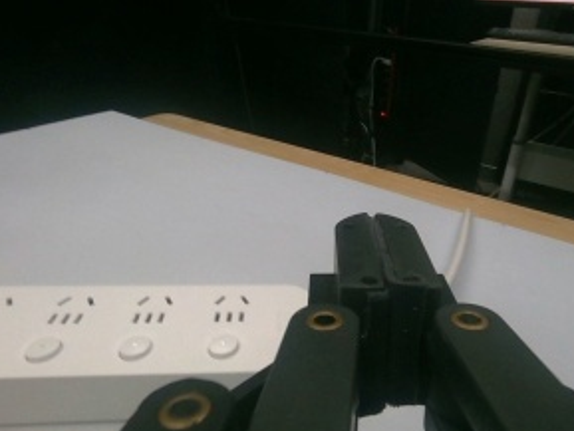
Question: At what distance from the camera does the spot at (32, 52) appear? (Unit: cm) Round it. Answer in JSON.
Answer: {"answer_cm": 105}

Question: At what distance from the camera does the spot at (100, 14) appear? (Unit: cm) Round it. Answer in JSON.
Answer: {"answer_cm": 118}

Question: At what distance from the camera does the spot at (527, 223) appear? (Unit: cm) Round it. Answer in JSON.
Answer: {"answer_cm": 43}

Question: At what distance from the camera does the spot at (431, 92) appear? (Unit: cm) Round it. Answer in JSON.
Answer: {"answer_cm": 200}

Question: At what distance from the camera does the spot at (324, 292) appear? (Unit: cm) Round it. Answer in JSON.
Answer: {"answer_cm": 9}

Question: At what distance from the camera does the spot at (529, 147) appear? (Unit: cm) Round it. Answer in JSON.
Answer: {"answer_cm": 161}

